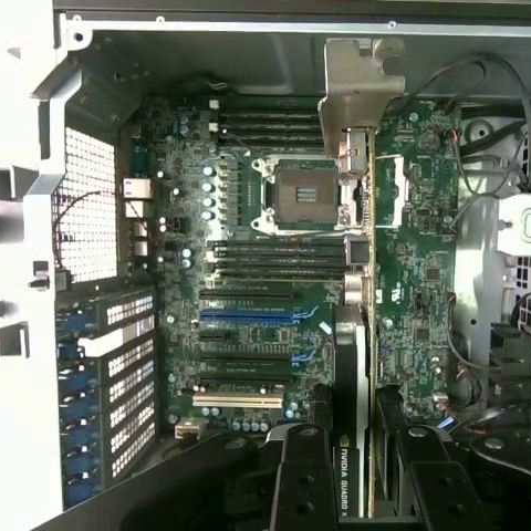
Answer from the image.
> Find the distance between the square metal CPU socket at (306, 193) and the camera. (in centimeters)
It's roughly 41.2 cm from the lens.
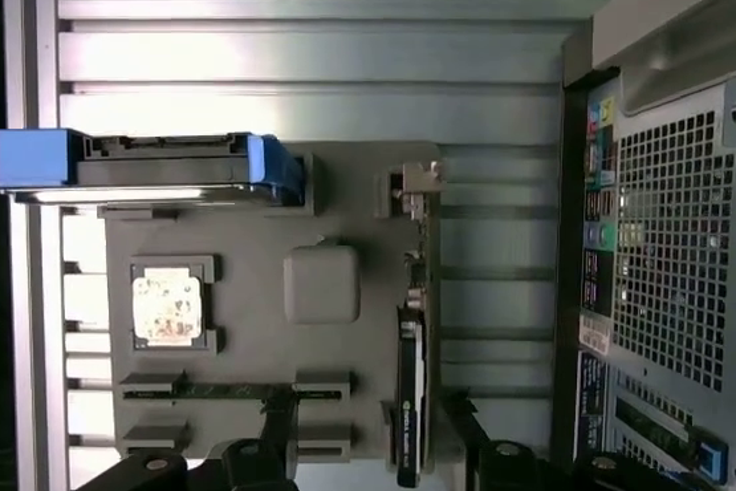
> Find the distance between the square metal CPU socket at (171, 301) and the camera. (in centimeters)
It's roughly 33.0 cm from the lens.
